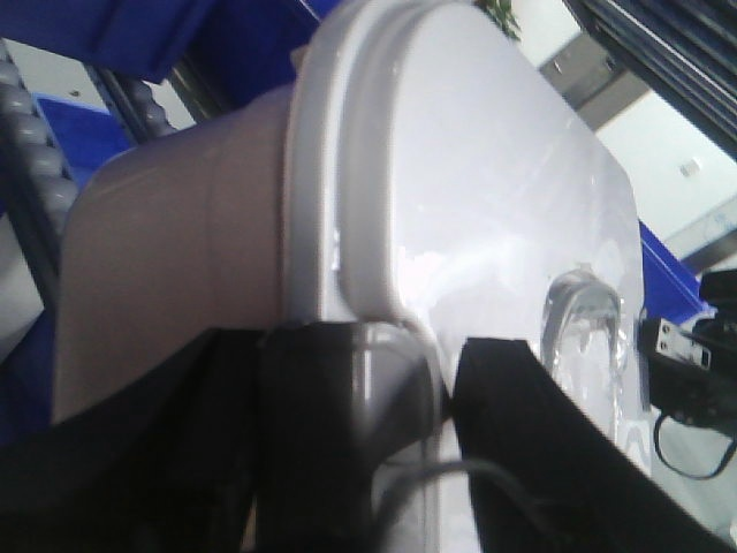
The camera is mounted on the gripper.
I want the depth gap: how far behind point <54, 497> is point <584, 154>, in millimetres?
148 millimeters
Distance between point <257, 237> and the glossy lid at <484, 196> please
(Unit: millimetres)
59 millimeters
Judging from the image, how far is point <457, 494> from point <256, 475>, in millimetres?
60 millimeters
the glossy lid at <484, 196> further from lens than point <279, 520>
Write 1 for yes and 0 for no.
1
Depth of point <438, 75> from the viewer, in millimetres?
129 millimeters
